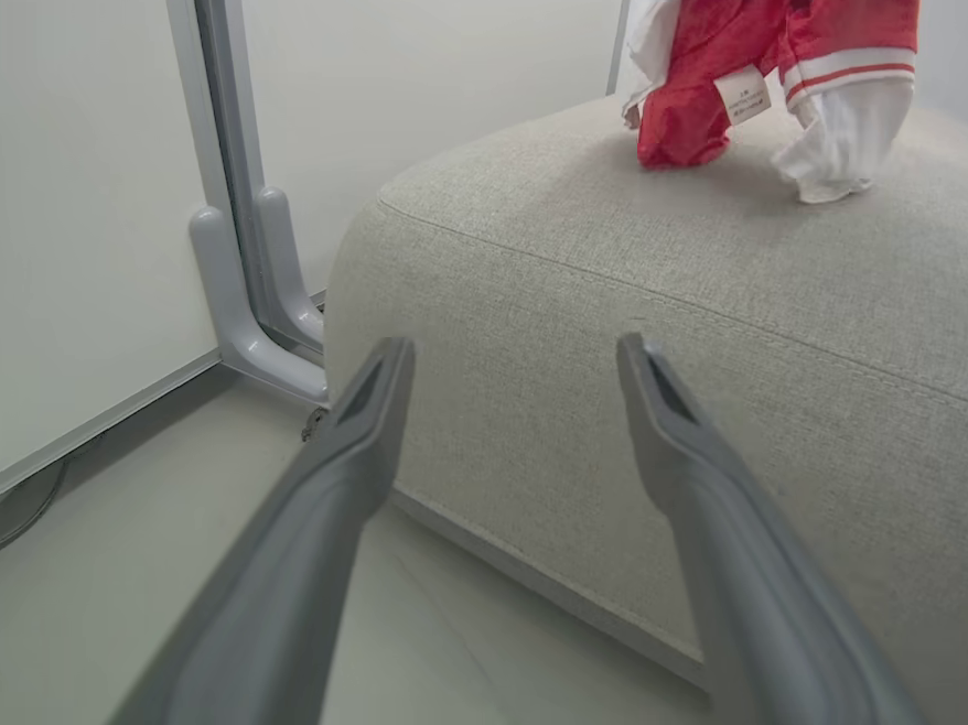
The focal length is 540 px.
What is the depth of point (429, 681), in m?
0.417
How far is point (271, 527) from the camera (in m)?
0.066
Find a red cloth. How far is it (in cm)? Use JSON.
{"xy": [798, 7], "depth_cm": 29.6}
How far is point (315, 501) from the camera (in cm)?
7.0
